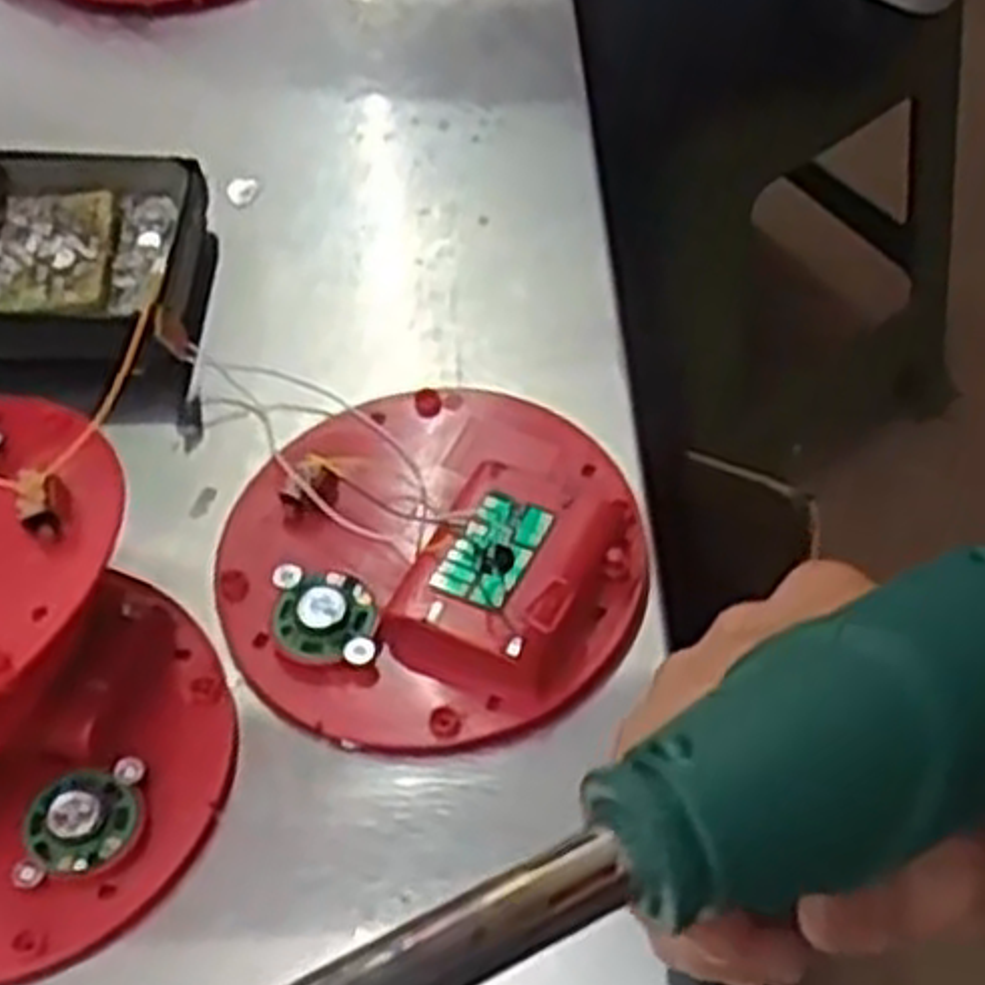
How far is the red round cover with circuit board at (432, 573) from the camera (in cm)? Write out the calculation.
Edge pixels: (212, 575), (649, 575)
Real size ≈ 12.6 cm
Size in pixels = 649 − 212 = 437 px
Focal length ≈ 1390 px
Distance from the camera = focal length × real size / size in pixels = 1390 × 12.6 / 437 = 40.1 cm
